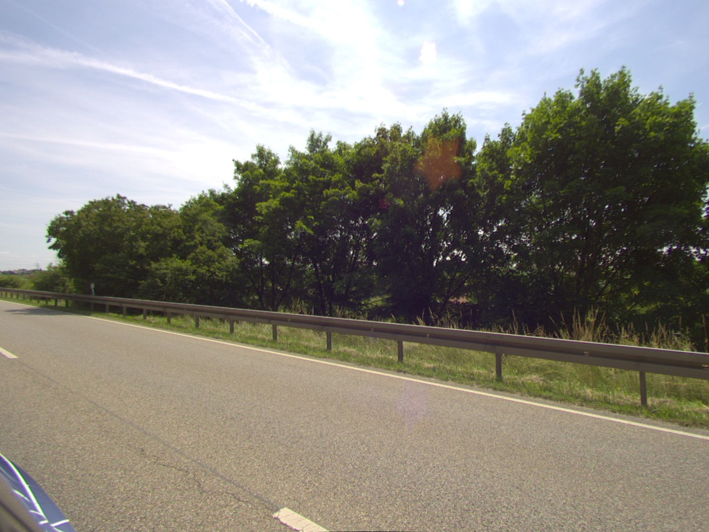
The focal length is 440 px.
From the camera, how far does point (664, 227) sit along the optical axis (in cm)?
1178

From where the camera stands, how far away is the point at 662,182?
44.9 ft

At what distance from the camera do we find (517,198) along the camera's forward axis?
1526 cm

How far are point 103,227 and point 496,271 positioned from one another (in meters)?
20.0

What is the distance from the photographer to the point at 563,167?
571 inches

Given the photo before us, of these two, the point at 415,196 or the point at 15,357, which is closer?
the point at 15,357

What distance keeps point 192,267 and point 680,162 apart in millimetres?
19680

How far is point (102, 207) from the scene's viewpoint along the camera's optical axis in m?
22.5

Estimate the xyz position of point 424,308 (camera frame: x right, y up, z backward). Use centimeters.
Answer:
(321, -189, -2008)

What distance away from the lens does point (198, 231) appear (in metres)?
24.0

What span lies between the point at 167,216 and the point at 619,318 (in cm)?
2079

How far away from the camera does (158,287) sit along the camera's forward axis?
64.5 feet

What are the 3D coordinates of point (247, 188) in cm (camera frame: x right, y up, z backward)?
(-662, 465, -2772)

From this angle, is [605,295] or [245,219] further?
[245,219]

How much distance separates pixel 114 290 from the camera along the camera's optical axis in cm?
2167

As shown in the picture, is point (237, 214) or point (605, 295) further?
point (237, 214)

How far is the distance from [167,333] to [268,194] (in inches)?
578

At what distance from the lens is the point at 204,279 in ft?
69.1

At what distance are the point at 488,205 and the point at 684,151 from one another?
665 cm

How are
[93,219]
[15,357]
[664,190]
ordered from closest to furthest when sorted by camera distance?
[15,357]
[664,190]
[93,219]

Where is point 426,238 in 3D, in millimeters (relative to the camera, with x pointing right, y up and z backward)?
(3033, 1122, -18471)

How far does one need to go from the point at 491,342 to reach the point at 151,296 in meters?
14.5

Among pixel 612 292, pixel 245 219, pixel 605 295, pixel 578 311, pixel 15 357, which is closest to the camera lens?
pixel 15 357
